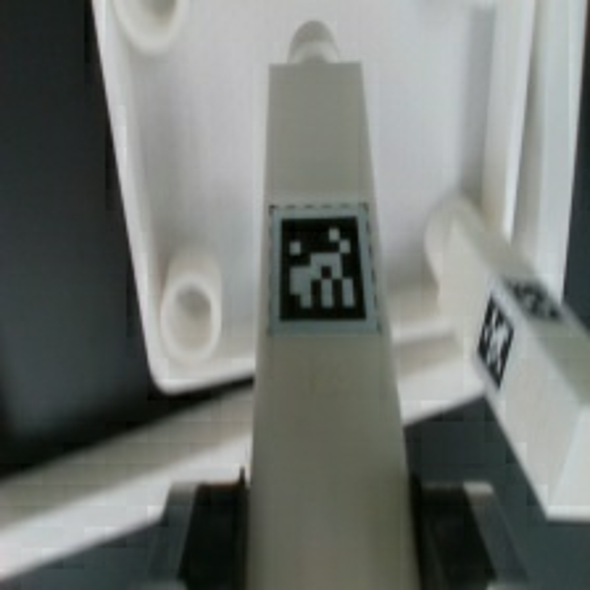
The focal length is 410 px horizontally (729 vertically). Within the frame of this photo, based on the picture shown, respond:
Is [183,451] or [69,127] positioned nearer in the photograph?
[69,127]

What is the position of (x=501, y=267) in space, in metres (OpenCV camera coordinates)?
(0.103, -0.007, 0.212)

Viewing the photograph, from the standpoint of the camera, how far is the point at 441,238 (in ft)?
0.862

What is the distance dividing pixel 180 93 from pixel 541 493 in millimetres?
204

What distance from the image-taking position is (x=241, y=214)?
0.251 meters

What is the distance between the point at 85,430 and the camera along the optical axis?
0.277 metres

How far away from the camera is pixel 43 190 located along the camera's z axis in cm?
23.3

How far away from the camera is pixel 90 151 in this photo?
0.230m

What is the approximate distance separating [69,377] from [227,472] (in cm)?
10.6

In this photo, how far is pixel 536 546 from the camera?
1.219ft

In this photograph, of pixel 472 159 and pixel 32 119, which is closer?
pixel 32 119

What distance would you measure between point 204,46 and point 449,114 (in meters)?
0.146

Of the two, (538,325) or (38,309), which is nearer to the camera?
(538,325)

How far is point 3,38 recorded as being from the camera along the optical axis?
8.28 inches

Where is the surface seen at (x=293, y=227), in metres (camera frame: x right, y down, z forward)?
(-0.001, -0.008, 0.094)

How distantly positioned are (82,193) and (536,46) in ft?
0.835

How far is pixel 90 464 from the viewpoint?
0.274 m

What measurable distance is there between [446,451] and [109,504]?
24.3cm

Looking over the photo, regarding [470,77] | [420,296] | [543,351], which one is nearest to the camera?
[543,351]

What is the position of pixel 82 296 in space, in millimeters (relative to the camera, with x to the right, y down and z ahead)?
(-131, 2, 252)

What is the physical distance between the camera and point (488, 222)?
0.857 ft

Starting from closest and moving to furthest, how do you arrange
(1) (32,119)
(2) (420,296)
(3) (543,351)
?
(3) (543,351)
(1) (32,119)
(2) (420,296)

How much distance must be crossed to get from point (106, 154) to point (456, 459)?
0.278m
